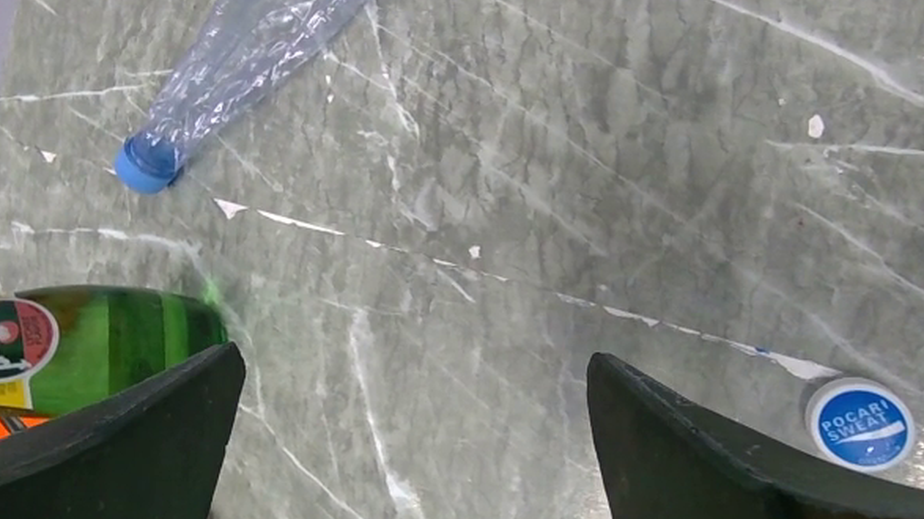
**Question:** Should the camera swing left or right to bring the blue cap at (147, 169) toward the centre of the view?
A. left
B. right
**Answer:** A. left

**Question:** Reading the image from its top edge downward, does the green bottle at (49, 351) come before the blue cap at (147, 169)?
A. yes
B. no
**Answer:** B. no

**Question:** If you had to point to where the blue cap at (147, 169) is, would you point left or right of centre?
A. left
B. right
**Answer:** A. left

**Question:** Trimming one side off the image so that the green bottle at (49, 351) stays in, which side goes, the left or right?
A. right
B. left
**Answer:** A. right

